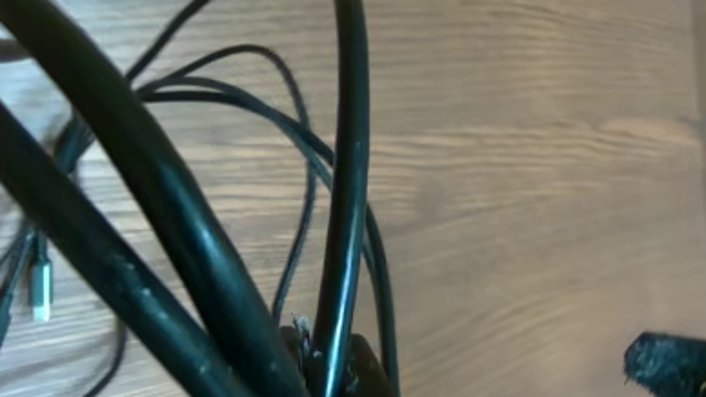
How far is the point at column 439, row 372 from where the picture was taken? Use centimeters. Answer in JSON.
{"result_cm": 51.0}
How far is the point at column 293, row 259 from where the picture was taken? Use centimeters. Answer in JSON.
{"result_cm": 41.9}
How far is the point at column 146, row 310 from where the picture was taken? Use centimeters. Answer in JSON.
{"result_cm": 6.3}
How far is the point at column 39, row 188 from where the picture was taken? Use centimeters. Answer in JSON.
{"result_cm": 6.2}
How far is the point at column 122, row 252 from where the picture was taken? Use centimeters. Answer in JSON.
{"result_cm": 6.3}
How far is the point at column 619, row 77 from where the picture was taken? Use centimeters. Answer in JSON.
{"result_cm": 68.2}
